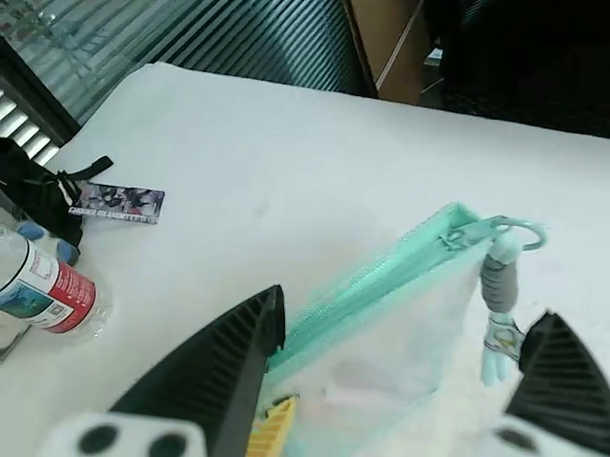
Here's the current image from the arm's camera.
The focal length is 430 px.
Using screen coordinates where y increases downward, is the dy needed to move a cursor from the plastic bottle @ [43, 286] to the small printed card @ [114, 202] negative or positive?
negative
In top-left-origin pixel coordinates, would checking whether the y of the small printed card @ [114, 202] exceeds the y of the plastic bottle @ [43, 286] return true?
no
